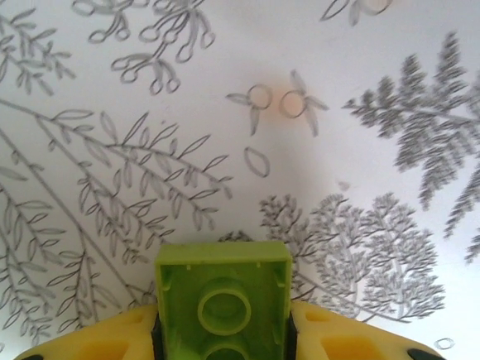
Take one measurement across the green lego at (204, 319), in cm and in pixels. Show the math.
True span ≈ 3.1 cm
Opposite edges: (160, 319), (286, 319)
Span in pixels = 286 - 160 = 126 px
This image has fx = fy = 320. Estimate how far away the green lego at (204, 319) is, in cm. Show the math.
Distance = focal length · true span / span in pixels = 320 · 3.1 / 126 = 7.9 cm
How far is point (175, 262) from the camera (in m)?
0.075
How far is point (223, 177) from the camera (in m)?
0.086
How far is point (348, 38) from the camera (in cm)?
8.2
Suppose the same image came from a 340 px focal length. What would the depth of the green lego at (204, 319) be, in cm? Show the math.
Distance = focal length · true span / span in pixels = 340 · 3.1 / 126 = 8.4 cm
